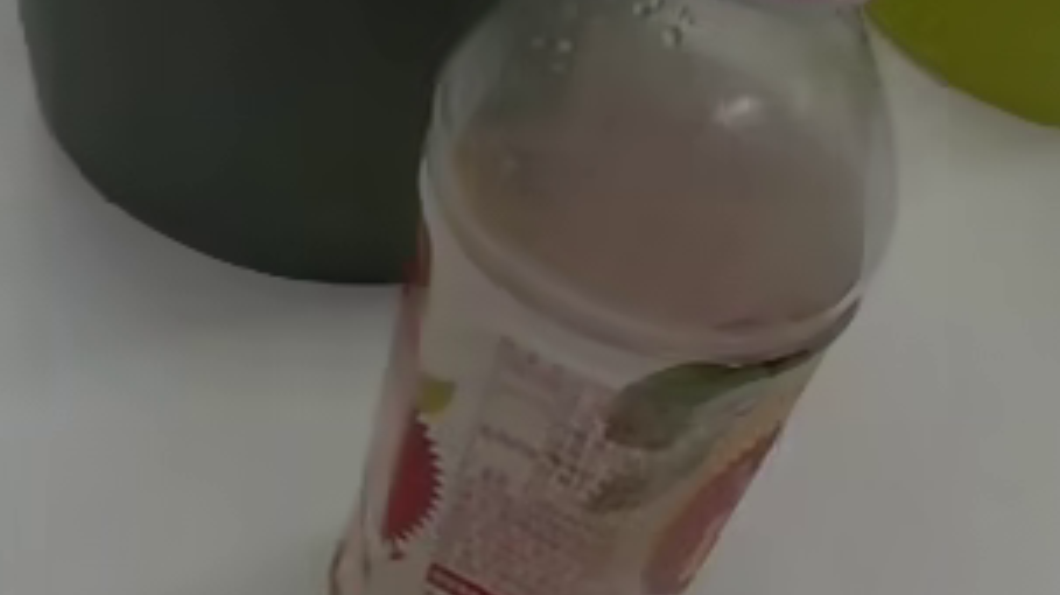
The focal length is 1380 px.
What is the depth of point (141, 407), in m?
0.322
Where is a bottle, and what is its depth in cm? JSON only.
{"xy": [659, 187], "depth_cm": 16.9}
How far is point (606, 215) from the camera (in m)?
0.171
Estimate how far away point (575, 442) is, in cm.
19.9
